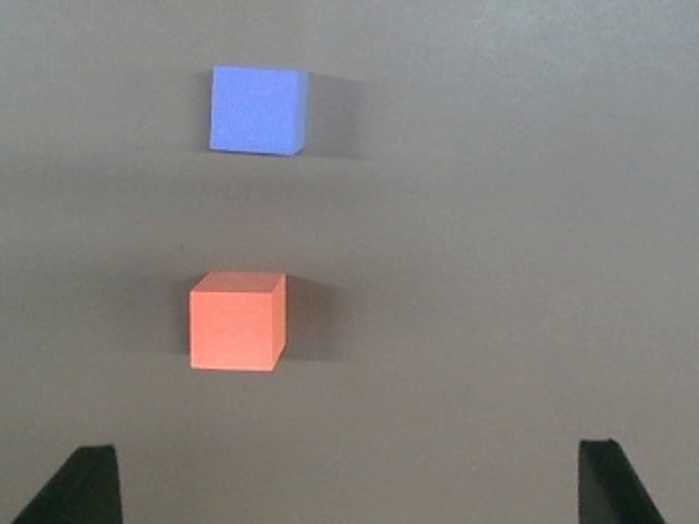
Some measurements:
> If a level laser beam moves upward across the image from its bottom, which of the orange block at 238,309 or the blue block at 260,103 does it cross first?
the orange block
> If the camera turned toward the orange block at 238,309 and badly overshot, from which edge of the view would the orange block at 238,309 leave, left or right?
right
